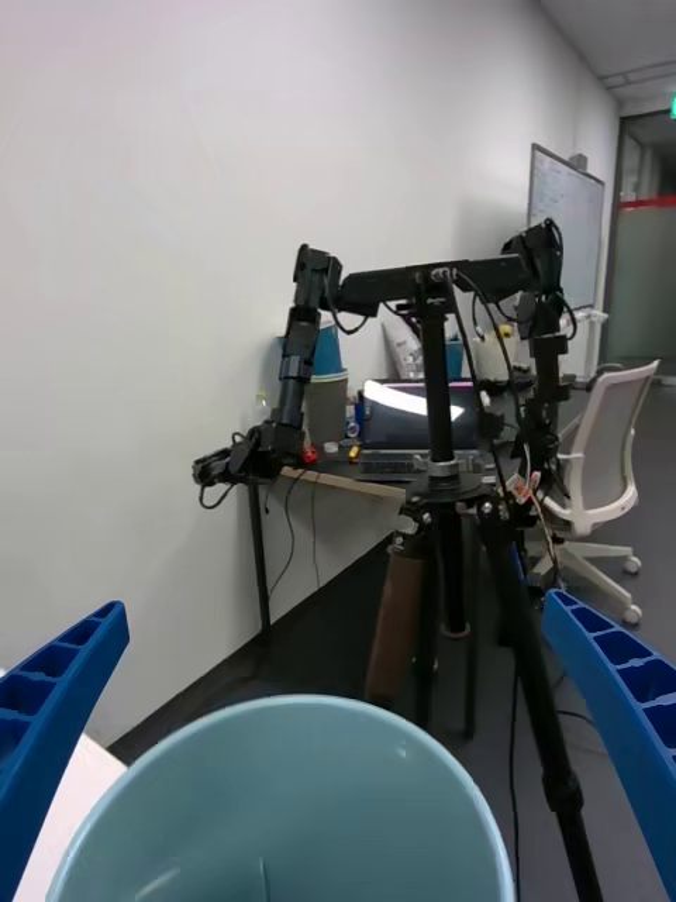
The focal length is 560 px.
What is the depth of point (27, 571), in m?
1.276
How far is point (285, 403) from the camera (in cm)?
66.4
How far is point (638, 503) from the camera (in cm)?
304.0
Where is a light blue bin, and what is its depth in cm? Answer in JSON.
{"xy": [282, 804], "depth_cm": 26.9}
